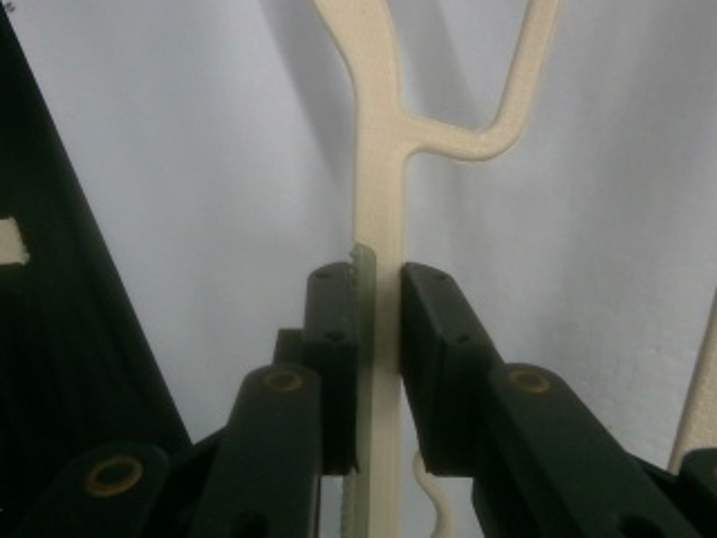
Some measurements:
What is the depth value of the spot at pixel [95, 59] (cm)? 14.6 centimeters
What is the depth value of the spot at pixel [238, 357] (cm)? 15.4 centimeters
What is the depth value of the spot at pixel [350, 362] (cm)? 7.2 centimeters
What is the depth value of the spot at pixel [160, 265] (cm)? 15.2 centimeters
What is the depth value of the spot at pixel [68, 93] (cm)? 14.7 centimeters
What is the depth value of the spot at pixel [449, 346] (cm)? 7.3 centimeters
